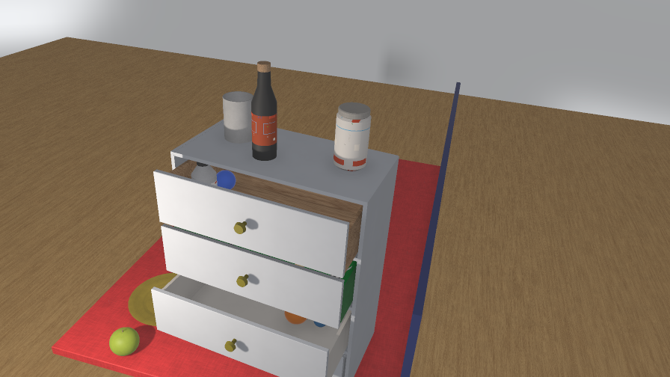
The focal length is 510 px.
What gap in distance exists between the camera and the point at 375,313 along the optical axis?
153.2 centimetres

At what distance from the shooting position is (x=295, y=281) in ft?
3.805

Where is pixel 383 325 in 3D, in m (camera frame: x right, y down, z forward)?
(0.156, 0.441, 1.636)

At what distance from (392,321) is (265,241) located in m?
0.695

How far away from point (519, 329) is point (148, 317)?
1820mm

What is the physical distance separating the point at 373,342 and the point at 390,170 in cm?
61.7

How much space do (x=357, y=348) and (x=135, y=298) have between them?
29.96 inches

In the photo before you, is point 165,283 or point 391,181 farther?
point 165,283

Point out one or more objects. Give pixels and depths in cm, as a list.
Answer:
- mug [237, 117]: 126.2 cm
- ball [226, 179]: 134.7 cm
- bottle [264, 116]: 116.6 cm
- jar [351, 136]: 115.5 cm

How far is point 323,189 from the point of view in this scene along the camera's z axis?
3.686 feet

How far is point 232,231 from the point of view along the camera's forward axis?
1160mm

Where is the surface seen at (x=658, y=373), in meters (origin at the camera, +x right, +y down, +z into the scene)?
(1.507, 0.863, 2.362)

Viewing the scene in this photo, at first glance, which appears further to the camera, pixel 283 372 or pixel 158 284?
pixel 158 284

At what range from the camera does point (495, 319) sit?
2.600 metres

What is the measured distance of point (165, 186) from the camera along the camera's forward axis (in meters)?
1.177

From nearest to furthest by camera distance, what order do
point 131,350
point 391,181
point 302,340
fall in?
point 302,340 → point 391,181 → point 131,350

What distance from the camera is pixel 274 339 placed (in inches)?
46.54

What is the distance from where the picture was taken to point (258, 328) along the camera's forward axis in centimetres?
118.5
